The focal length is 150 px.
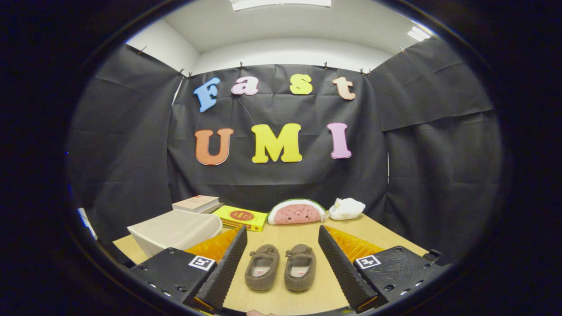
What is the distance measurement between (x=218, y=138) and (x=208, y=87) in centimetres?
63.9

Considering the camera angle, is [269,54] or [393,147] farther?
[269,54]

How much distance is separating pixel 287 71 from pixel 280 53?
1.109 ft

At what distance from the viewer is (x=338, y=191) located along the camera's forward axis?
3.215ft

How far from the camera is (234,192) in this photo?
3.230 ft

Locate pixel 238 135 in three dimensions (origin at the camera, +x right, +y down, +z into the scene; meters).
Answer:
(-0.308, -0.189, 1.032)

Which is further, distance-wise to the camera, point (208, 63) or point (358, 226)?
point (208, 63)

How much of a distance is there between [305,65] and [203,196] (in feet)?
4.68

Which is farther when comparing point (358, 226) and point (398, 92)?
point (398, 92)

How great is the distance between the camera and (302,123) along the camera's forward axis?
3.353 ft

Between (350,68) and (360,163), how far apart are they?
3.358 ft

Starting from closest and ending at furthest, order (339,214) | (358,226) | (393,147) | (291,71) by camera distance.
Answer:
(358,226) → (339,214) → (393,147) → (291,71)

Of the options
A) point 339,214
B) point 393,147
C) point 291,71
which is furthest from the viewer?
point 291,71

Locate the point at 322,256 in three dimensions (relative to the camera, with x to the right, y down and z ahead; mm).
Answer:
(132, 372, 362)

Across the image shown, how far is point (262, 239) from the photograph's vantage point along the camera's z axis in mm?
513

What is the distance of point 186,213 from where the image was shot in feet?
1.29

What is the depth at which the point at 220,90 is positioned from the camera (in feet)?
3.54

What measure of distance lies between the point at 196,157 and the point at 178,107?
632 mm

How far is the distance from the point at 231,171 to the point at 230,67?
1.16 meters

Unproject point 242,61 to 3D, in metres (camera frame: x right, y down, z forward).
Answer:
(-0.395, -1.104, 1.106)

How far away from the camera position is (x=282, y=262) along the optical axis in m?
0.34

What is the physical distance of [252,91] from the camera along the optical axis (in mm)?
1054

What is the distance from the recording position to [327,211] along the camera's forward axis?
772mm
